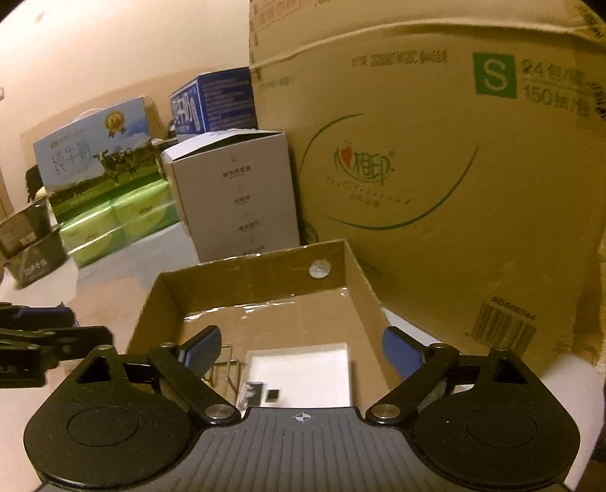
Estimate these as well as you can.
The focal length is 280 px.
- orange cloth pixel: orange cloth not found
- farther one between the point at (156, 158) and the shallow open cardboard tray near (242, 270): the point at (156, 158)
